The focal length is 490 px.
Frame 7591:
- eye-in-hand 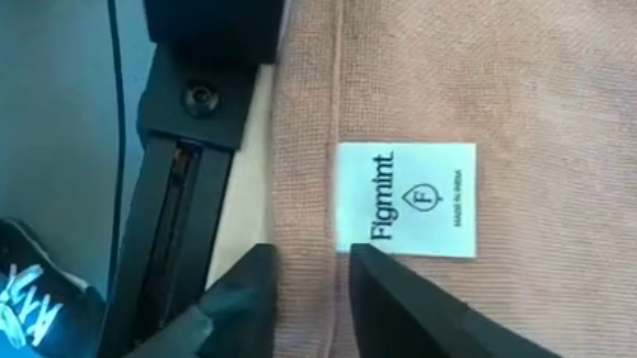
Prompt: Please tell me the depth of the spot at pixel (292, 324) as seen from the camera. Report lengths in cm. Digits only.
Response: 10.4

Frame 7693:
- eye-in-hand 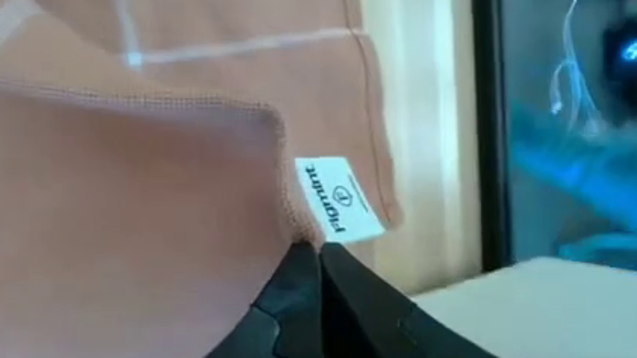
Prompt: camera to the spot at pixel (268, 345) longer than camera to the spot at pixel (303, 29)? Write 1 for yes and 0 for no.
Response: 0

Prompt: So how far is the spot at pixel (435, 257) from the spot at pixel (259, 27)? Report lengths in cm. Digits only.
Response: 23.3

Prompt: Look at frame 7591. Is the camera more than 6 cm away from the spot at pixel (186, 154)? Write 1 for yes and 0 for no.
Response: 1

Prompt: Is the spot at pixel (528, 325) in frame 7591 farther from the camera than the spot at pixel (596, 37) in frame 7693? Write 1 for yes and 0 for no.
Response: 0

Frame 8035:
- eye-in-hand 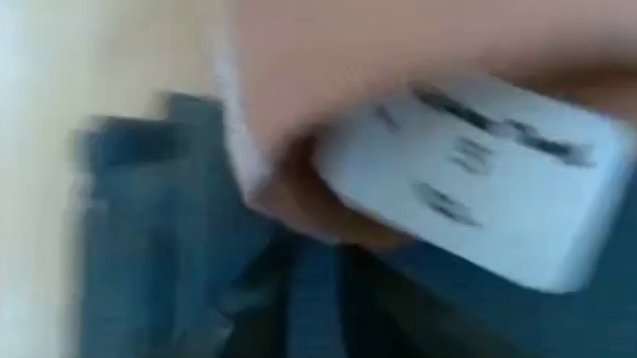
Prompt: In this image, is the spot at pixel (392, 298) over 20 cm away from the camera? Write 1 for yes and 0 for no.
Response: 0

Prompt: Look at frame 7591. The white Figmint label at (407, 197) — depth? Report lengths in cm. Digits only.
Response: 12.2

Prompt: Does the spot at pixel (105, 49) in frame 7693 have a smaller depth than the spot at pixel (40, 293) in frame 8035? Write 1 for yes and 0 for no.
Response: 0

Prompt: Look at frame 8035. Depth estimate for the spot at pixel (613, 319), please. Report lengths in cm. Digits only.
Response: 12.1

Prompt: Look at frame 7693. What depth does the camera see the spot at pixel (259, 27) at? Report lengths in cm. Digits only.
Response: 28.5

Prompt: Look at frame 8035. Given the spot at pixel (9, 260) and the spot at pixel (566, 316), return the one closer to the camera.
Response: spot at pixel (566, 316)

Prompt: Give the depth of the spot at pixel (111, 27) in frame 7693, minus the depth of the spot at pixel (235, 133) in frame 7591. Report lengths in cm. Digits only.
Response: 12.6

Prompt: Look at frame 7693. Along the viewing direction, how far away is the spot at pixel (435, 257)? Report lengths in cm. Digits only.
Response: 40.8

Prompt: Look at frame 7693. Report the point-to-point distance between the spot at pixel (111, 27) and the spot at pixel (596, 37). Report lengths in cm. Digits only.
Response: 261.0

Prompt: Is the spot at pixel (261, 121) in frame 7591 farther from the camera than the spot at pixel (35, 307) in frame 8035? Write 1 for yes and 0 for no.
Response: 0

